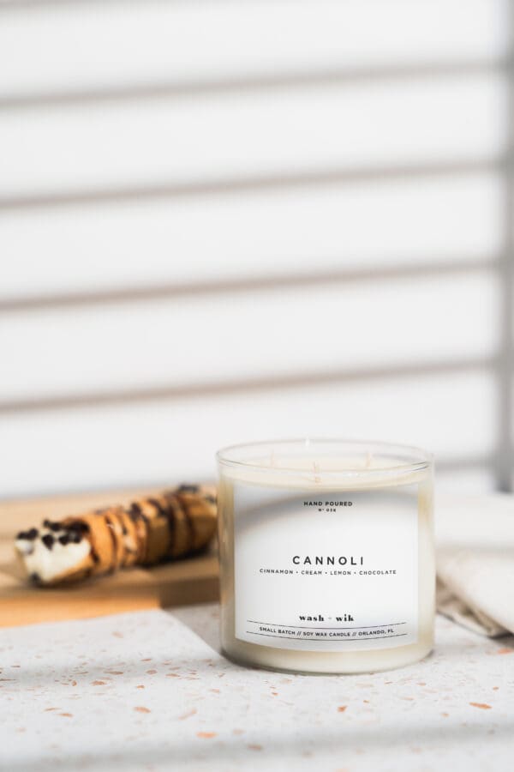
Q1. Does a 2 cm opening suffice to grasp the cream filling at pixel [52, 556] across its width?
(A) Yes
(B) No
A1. (B) No

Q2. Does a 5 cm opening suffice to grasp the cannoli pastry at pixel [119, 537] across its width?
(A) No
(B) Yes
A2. (B) Yes

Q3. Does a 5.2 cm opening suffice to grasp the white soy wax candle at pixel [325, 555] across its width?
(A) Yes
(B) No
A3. (B) No

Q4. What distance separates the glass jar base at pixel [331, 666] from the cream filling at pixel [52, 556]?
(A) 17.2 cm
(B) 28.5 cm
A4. (A) 17.2 cm

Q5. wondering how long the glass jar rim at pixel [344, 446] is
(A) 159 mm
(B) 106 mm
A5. (B) 106 mm

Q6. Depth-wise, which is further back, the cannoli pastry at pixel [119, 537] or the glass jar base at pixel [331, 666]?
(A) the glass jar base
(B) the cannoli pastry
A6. (B) the cannoli pastry

